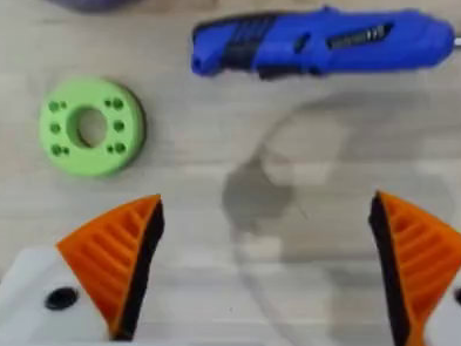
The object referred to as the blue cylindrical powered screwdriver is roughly 199mm long.
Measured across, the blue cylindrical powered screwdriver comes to 48mm.
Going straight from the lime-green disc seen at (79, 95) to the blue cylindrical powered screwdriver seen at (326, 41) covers 213mm.
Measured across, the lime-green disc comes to 91mm.
